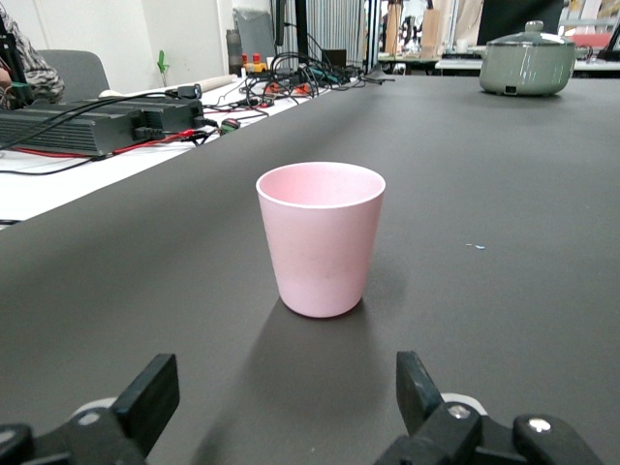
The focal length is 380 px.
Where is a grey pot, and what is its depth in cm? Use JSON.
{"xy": [530, 62], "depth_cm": 102.5}
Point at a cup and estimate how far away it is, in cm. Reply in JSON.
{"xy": [324, 262], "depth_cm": 21.0}
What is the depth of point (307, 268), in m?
0.214
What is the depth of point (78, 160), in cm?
58.6
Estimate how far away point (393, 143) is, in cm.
62.5
